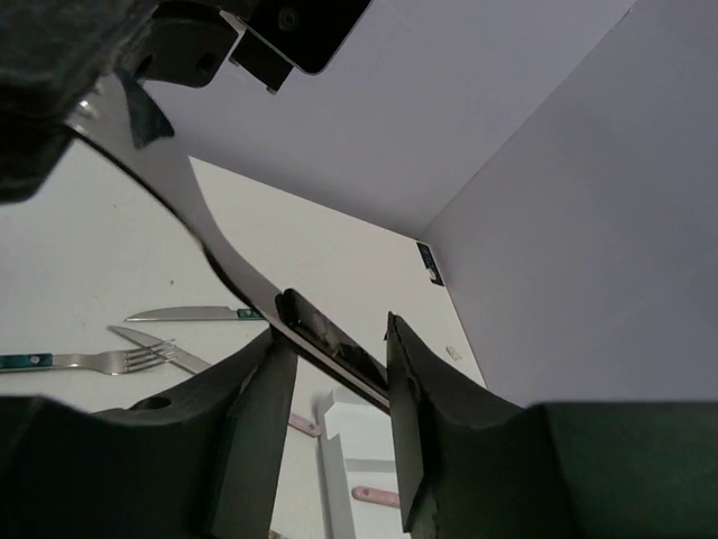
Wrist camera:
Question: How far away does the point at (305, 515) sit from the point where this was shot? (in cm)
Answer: Its depth is about 40.7 cm.

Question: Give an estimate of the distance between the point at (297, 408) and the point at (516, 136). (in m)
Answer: They're about 0.606 m apart.

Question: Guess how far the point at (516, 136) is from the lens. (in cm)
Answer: 78.1 cm from the camera.

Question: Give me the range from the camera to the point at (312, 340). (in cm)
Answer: Roughly 10.9 cm from the viewpoint.

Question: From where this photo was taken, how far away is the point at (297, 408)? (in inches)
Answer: That's 18.9 in.

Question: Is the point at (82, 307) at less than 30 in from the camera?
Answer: yes

